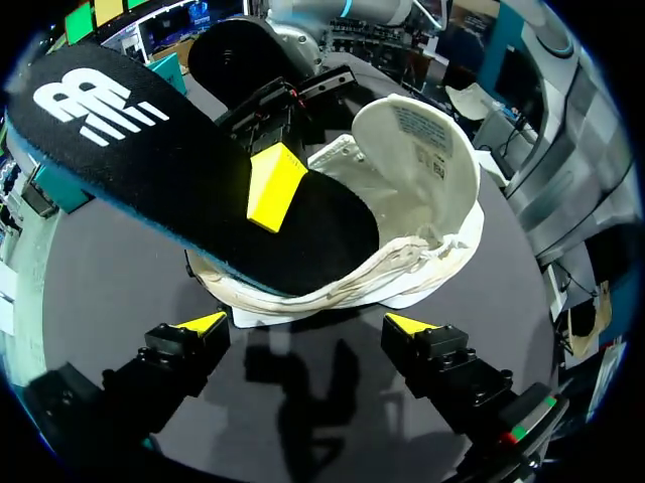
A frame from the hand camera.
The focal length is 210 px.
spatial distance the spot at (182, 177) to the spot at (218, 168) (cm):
1.8
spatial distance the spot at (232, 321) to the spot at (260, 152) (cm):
15.5
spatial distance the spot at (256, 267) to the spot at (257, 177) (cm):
4.2
